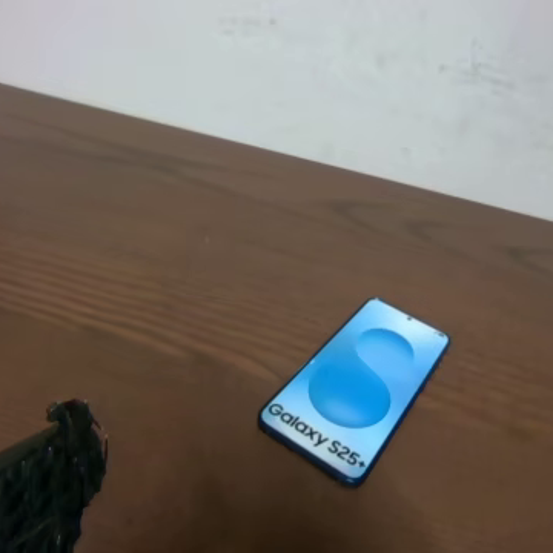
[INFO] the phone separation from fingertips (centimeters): 22.5
